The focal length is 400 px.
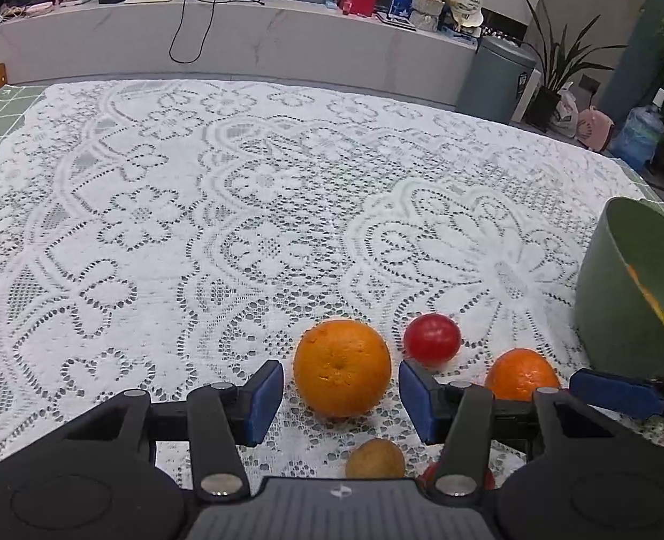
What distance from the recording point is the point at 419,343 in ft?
0.685

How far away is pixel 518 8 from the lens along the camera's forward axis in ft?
5.171

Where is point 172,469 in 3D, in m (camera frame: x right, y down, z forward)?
(-0.072, 0.088, 0.152)

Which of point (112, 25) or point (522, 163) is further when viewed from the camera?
point (112, 25)

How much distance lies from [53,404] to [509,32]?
7.544ft

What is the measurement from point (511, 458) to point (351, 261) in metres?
0.160

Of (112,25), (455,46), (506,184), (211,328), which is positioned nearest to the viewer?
(211,328)

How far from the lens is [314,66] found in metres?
1.513

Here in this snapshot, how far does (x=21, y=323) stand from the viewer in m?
0.179

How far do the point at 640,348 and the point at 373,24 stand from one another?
1.610 metres

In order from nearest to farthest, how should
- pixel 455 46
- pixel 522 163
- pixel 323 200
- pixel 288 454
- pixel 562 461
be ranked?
1. pixel 562 461
2. pixel 288 454
3. pixel 323 200
4. pixel 522 163
5. pixel 455 46

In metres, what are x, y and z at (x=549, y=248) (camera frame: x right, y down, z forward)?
(0.203, -0.020, 0.333)

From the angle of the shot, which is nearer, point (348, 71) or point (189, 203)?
point (189, 203)

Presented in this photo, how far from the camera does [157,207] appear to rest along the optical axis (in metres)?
0.266

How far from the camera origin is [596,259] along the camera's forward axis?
228mm

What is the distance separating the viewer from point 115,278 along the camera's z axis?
21.6cm

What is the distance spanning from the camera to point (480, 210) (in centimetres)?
34.8

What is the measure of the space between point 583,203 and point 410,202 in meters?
0.263

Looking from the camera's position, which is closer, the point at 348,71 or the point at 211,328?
the point at 211,328

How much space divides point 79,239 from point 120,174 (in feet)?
0.251

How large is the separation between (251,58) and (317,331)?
5.165 feet

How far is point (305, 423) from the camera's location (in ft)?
0.605

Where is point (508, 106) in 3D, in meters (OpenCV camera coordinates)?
(0.749, -0.700, 1.488)
